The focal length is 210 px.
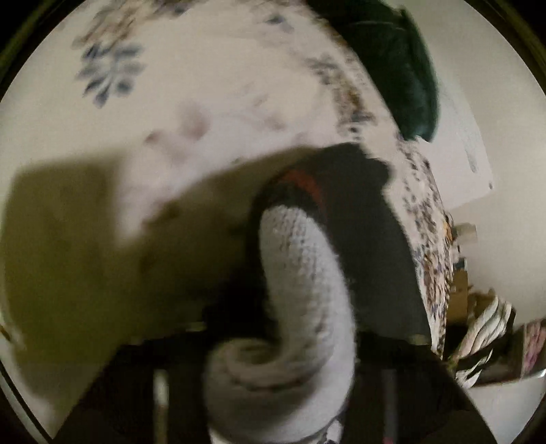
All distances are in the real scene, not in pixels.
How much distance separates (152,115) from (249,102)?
8.7 cm

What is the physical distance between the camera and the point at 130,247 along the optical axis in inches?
3.50

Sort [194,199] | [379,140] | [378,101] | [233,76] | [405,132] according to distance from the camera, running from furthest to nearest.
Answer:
[405,132], [378,101], [379,140], [233,76], [194,199]

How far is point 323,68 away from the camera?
279 millimetres

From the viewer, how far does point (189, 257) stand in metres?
0.108

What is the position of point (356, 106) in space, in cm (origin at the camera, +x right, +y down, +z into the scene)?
(15.5, -23.5, 32.0)

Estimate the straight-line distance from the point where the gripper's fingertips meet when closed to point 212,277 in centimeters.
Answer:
4.0

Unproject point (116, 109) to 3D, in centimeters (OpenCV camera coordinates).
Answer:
(-10.2, -7.9, 8.9)

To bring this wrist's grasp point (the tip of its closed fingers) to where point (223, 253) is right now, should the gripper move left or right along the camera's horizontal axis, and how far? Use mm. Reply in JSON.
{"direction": "left", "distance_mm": 30}

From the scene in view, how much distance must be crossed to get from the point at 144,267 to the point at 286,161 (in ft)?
0.438

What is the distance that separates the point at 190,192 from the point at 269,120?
10.1 centimetres

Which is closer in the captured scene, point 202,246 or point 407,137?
point 202,246

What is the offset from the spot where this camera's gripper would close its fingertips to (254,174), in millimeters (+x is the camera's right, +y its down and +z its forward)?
(-14, -76, 15)

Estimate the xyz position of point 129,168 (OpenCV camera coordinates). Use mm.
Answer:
(-82, -36, 94)

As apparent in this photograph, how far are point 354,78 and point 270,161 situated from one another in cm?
44.8

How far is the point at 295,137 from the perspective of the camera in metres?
0.184

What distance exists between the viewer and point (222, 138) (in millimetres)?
135

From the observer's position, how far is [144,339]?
82mm

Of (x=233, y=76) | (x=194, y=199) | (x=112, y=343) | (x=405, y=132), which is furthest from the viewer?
(x=405, y=132)

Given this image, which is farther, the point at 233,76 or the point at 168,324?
the point at 233,76

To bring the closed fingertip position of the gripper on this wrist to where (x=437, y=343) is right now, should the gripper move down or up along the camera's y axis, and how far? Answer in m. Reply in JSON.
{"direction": "down", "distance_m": 0.301}

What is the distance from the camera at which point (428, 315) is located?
1.182ft

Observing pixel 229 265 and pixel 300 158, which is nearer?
pixel 229 265

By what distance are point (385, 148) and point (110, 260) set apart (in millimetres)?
463

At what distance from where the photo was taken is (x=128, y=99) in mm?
94

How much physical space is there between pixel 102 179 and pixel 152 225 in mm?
41

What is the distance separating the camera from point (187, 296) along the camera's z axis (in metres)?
0.103
